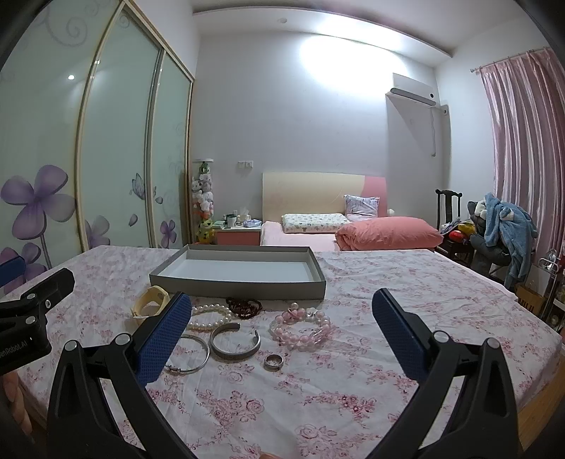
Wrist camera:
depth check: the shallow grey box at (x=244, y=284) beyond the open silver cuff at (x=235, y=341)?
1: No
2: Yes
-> 2
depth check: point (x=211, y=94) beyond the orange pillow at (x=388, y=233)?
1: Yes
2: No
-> 1
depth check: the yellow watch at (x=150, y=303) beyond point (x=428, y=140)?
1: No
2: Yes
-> 1
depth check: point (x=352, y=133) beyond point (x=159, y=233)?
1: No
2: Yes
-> 2
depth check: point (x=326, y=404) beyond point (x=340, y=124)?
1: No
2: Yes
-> 1
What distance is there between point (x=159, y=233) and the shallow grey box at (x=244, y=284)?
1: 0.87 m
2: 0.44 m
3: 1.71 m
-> 3
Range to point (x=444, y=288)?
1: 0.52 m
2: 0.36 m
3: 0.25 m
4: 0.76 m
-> 2
